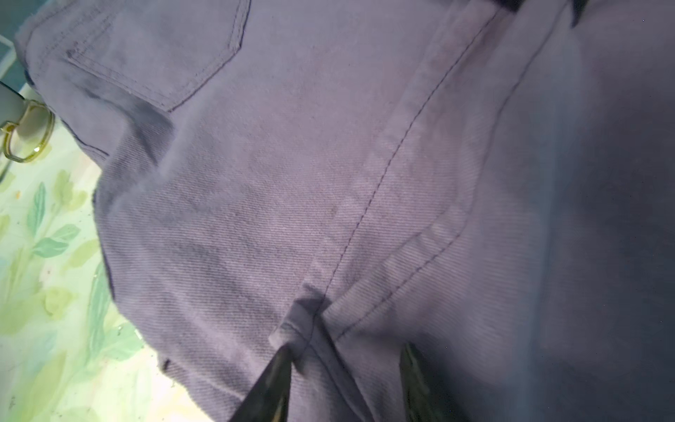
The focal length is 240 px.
Across and up/down, how far is the cloth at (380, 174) from where the TCP is pointing? -> Right by 2.0 cm, up by 5.4 cm.
up or down, end-effector frame, gripper line to the stitched back pocket, how far -> Up by 11.6 cm.
how far is the stitched back pocket off the gripper centerline, left or right? -> Left by 13.5 cm.
Tell me how far into the scene the cloth sits, measured from the camera. -> 11.4 cm.
How much does the wrist need to advance for the fingertips to be even with the stitched back pocket? -> 15.3 cm.
